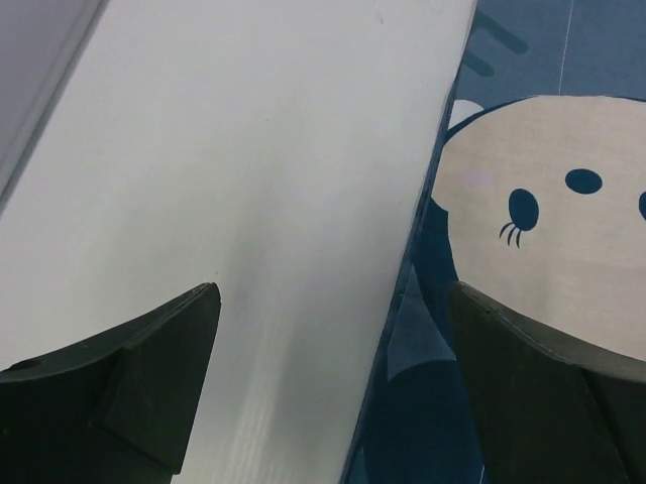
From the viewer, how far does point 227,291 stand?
18.7 centimetres

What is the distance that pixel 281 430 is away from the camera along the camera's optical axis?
16.5cm

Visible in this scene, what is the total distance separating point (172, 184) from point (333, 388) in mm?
133

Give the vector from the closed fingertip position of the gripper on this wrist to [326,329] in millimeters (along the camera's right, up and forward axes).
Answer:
(-2, -19, 25)

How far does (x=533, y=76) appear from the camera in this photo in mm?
196

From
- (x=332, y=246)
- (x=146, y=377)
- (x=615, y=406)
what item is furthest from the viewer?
(x=332, y=246)

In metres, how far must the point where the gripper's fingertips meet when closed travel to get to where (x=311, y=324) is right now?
0.033

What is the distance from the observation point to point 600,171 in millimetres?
177

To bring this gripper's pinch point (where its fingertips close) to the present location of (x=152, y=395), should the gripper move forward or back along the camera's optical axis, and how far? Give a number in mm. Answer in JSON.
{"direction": "back", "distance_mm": 52}

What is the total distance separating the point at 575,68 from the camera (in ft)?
0.636

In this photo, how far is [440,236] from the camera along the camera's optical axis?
17.9 centimetres

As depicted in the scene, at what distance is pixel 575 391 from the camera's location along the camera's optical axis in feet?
0.229

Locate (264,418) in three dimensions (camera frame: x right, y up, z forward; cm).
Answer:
(-2.7, -7.5, 16.7)

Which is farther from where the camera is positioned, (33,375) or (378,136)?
(378,136)

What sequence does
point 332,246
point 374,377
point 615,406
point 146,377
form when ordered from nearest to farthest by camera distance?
point 615,406 → point 146,377 → point 374,377 → point 332,246

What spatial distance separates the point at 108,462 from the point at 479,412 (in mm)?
97

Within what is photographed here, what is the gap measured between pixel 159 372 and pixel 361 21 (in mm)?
210

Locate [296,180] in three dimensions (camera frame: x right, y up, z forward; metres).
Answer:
(-0.016, 0.031, 0.198)

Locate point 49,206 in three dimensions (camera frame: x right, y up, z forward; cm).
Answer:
(-15.5, 2.0, 21.7)

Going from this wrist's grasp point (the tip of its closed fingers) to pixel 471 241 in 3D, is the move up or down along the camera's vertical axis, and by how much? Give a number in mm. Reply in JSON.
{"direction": "up", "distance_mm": 20}

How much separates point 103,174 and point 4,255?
68 mm

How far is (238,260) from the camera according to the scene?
7.49 inches

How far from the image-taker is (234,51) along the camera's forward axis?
230 millimetres

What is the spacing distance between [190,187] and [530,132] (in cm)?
17.2

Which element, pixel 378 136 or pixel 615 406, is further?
pixel 378 136

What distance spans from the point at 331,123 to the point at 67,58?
182mm

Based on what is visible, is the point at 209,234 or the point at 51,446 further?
the point at 209,234
